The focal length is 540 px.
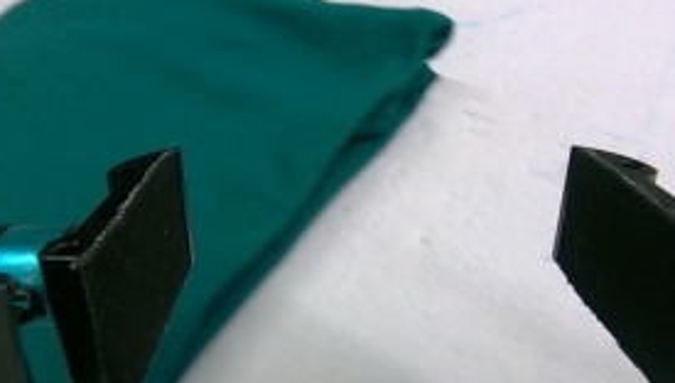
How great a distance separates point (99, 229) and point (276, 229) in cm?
10.1

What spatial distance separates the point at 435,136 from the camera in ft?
0.69

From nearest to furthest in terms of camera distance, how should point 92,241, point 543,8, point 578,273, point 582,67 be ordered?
point 92,241, point 578,273, point 582,67, point 543,8

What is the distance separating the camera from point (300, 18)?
0.832ft

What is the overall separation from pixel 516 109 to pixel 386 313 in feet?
0.36

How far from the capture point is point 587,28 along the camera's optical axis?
260mm

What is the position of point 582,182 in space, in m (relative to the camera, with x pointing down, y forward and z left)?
(-0.002, 0.101, -0.046)

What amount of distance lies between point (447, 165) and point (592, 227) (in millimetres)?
101

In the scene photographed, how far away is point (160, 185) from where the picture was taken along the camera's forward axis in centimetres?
9.7

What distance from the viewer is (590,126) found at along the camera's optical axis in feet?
0.69

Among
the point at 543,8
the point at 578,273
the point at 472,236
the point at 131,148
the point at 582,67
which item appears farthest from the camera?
the point at 543,8

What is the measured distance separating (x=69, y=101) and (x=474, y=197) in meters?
0.17

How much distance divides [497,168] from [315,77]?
0.09 meters

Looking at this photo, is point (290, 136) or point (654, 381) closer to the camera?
point (654, 381)

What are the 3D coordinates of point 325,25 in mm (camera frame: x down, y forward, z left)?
(-76, 248, 6)

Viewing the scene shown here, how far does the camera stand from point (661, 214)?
0.265ft

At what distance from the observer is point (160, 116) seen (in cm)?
22.3

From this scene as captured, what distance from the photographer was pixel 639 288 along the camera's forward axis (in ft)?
0.28

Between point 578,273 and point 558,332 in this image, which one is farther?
point 558,332

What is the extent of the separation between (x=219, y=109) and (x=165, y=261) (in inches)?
5.39

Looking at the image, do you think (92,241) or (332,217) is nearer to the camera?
(92,241)

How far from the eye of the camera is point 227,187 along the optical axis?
0.631 feet

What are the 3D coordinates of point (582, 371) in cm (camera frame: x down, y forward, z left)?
(4.8, 14.1, -6.5)
